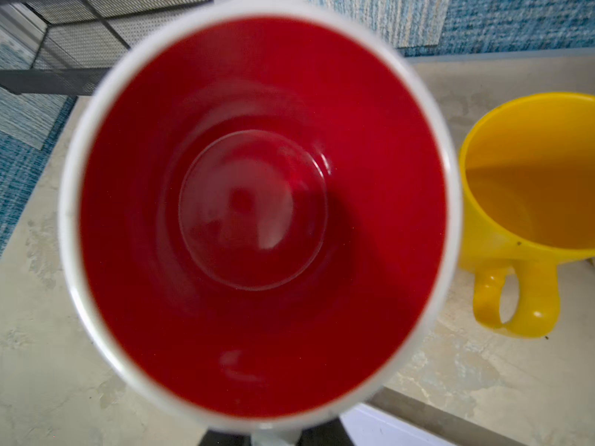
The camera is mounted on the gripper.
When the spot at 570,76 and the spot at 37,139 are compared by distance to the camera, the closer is the spot at 570,76.
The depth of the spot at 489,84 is 258 mm.
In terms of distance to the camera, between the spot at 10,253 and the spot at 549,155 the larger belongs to the spot at 10,253.
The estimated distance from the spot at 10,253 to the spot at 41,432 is 266 mm.
